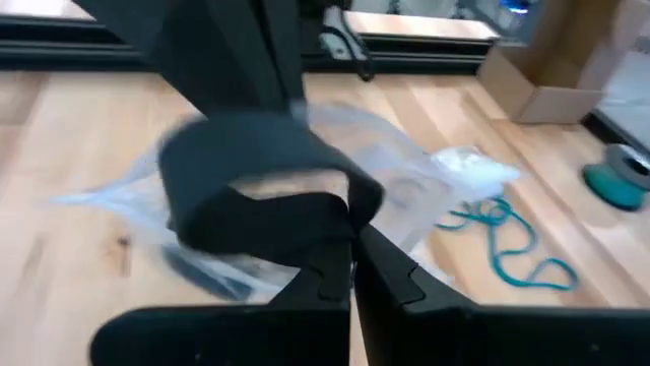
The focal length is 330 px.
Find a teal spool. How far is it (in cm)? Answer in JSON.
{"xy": [622, 193], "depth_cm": 33.6}
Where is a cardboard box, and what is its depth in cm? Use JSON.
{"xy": [544, 76], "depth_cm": 46.5}
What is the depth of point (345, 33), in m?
0.40
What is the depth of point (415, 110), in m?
0.40
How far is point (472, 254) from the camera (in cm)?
27.1
